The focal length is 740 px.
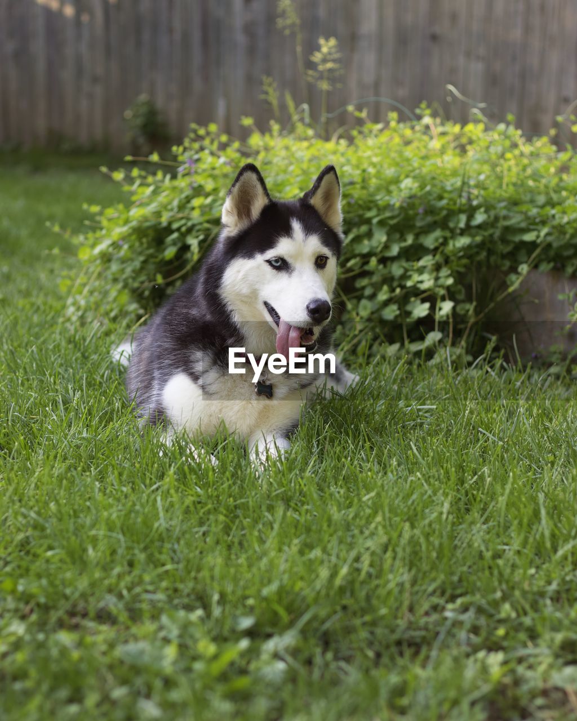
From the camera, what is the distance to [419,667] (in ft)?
5.10

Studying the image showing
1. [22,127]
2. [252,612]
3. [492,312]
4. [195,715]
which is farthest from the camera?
[22,127]

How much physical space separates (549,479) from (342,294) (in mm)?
1711

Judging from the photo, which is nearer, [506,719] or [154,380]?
[506,719]

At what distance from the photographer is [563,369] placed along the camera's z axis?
339 cm

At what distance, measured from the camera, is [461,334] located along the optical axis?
12.1ft

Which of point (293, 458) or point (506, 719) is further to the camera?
point (293, 458)

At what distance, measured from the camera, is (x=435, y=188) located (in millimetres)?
3576

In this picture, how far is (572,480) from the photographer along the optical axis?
7.33ft

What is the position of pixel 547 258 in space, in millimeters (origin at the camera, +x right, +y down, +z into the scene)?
(1236, -487, 3527)

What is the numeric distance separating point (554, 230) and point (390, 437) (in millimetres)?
1521

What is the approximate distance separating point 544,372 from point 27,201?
5.77 metres

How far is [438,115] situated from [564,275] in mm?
5460

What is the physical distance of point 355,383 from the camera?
10.1 ft

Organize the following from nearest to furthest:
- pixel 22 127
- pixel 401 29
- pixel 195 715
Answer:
pixel 195 715 < pixel 401 29 < pixel 22 127

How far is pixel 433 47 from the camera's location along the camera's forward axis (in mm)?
8211

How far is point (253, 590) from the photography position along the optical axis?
1.70m

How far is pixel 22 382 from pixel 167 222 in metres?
1.23

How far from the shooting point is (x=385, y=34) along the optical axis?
8.33m

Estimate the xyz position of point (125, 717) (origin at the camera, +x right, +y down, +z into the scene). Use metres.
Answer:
(-0.31, 0.68, 1.41)

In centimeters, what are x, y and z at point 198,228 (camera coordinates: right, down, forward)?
(-45, -66, 370)

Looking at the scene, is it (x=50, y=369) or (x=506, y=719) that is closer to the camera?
(x=506, y=719)

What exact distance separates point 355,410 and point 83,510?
1137 mm
